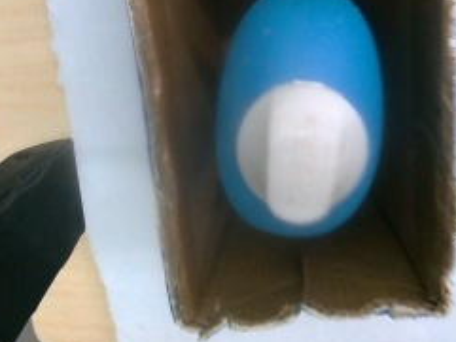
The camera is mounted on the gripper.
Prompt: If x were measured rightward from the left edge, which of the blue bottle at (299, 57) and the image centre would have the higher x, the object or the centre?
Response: the object

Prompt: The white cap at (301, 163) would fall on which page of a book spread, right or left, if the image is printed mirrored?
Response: left

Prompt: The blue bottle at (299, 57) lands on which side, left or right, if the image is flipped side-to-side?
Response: left

